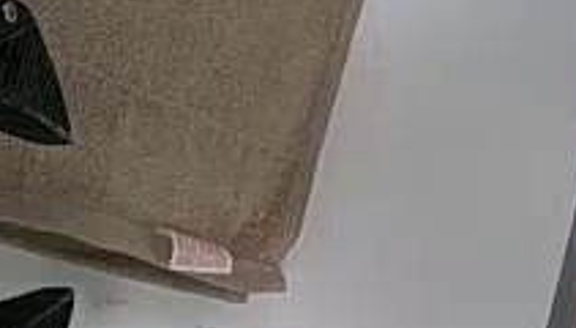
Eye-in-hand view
Now determine: pixel (197, 23) or pixel (369, 225), which is farther from the camera? pixel (369, 225)
At what distance from the camera does pixel (263, 97) appear, in cm? Just the number. 27.7
I want to know how far pixel (443, 15) is from the camera. (in cm) Just the number. 35.4
Looking at this photo, is pixel (358, 58) or pixel (195, 280) farther from where the picture was taken? pixel (358, 58)
